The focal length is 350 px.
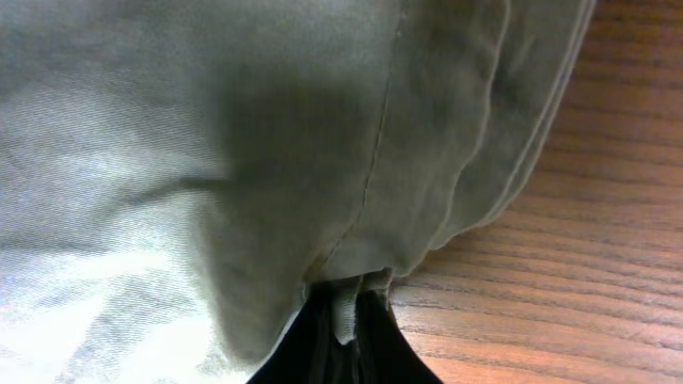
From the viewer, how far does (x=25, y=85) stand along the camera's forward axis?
78mm

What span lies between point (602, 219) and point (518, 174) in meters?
0.026

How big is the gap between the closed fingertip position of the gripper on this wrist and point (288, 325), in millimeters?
14

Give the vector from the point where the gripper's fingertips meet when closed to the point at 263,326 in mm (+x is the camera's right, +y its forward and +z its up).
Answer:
(-21, 3, -4)

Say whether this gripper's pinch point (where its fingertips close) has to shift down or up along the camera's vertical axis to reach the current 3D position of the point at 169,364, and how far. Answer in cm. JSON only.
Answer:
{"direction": "down", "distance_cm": 2.0}

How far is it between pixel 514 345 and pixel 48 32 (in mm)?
141

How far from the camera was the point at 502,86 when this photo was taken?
7.4cm

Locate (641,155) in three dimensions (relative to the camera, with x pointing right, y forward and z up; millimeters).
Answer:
(70, 79, 8)

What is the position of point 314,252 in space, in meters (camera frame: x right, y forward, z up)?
(-0.006, 0.089, -0.016)

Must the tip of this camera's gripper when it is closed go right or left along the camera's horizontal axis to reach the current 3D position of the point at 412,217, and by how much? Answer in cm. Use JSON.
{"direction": "right", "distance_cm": 1.8}

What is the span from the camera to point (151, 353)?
0.106 metres

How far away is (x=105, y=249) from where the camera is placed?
0.093 meters

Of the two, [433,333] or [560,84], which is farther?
[433,333]

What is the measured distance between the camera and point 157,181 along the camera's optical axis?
84 millimetres

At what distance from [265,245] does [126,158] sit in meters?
0.039

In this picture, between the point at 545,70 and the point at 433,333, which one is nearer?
the point at 545,70

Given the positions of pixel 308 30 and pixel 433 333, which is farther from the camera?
pixel 433 333

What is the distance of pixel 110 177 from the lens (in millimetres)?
85

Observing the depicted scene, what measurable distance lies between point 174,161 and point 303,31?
0.140ft

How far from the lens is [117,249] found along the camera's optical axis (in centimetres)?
9.2

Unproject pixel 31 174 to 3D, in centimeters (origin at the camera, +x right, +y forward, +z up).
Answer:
(-7.6, 8.5, 0.4)

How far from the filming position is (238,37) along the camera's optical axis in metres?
0.071

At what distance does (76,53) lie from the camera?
7.5 centimetres

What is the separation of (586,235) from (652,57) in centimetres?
4.2

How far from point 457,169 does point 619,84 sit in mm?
38
